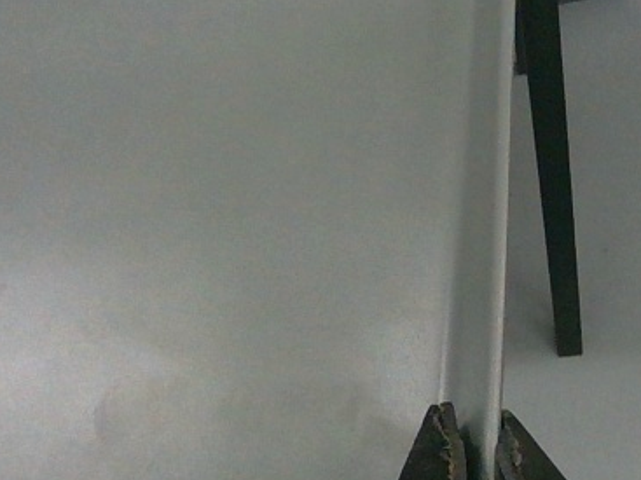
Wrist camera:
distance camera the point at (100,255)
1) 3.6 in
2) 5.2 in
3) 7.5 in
2
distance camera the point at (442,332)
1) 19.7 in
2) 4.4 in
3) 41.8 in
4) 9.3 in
2
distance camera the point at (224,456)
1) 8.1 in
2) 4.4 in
2
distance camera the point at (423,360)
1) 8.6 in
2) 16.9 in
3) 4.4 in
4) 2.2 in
3
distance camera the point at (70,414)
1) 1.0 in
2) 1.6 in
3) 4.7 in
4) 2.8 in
3
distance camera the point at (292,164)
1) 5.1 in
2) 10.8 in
1
